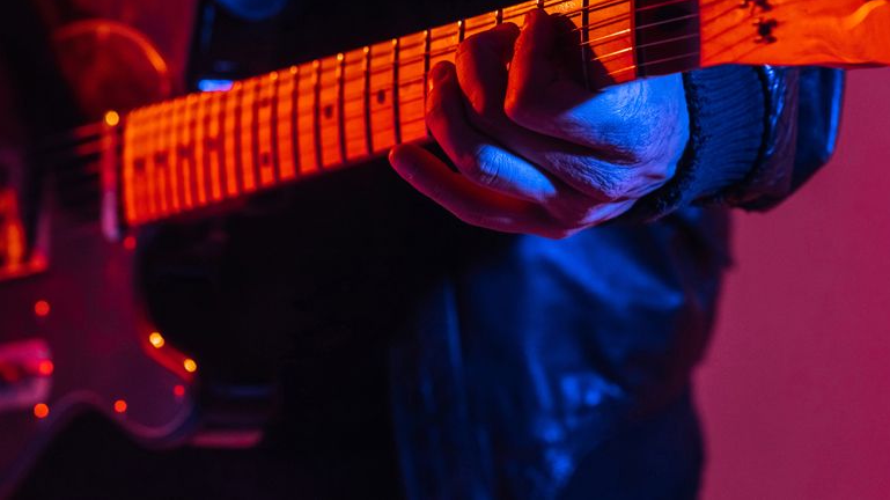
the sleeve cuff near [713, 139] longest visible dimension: 10.8 cm
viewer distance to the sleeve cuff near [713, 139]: 110.3 cm
